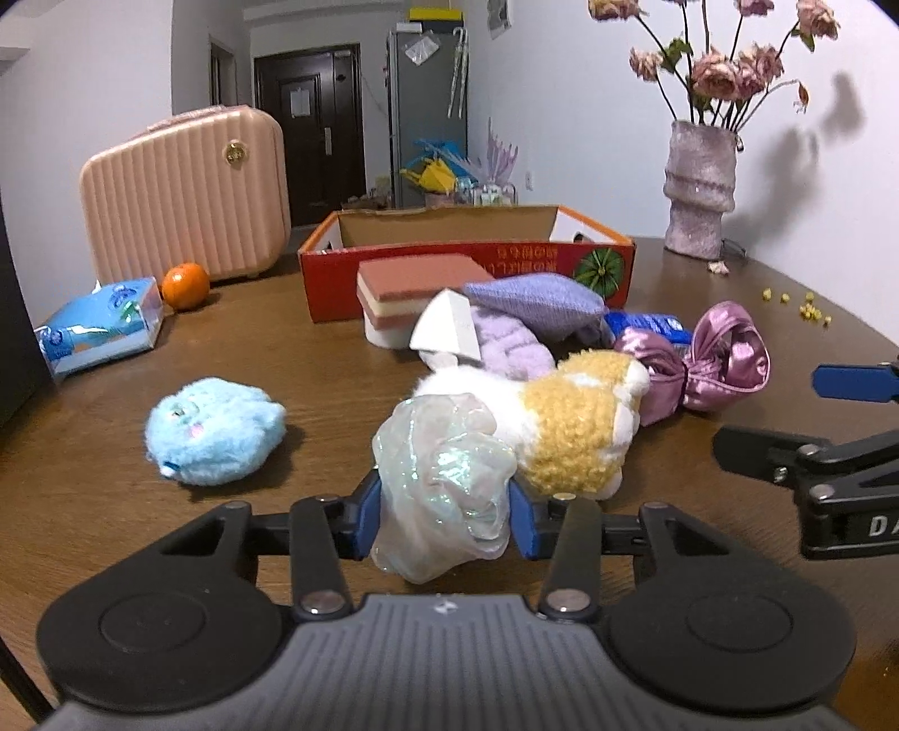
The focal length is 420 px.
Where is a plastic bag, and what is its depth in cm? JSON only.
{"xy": [444, 468], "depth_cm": 12.2}
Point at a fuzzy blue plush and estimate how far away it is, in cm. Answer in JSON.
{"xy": [207, 435], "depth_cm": 19.4}
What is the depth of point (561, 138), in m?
1.433
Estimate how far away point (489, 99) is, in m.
2.135
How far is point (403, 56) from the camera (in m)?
2.299
